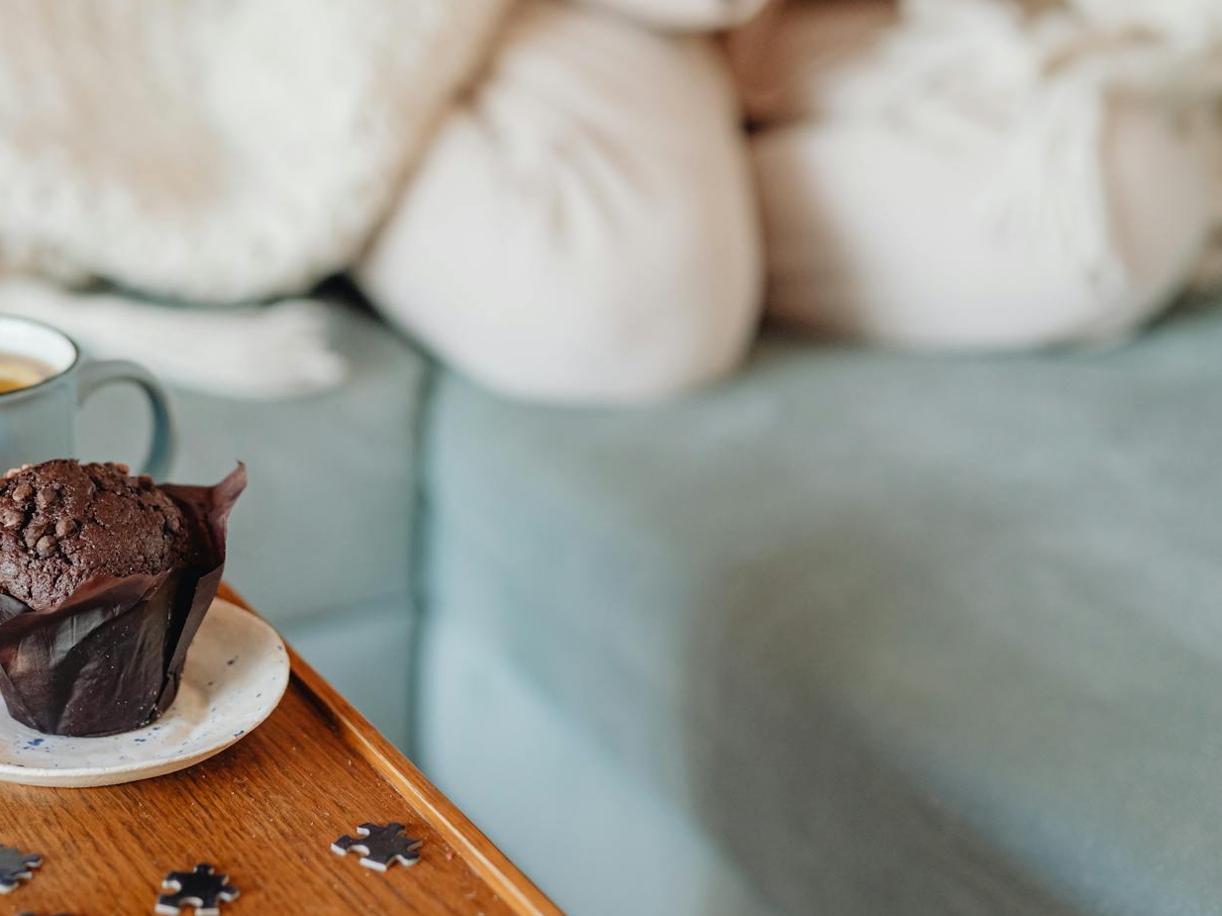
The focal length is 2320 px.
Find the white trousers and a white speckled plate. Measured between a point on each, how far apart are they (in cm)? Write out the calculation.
White trousers: pixel (732, 219), depth ~ 135.0 cm
White speckled plate: pixel (10, 750), depth ~ 81.2 cm
Offset across the image ~ 41.2 cm
Depth offset = 135.0 - 81.2 = 53.8 cm
Distance = sqrt(offset across the image**2 + depth offset**2) = sqrt(41.2**2 + 53.8**2) = 67.8 cm
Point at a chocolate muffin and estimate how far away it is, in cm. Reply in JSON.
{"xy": [72, 529], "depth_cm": 81.1}
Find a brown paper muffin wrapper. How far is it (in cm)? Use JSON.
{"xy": [89, 628], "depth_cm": 79.6}
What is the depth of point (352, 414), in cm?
132.5
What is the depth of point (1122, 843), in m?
0.95
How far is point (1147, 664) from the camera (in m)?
1.04
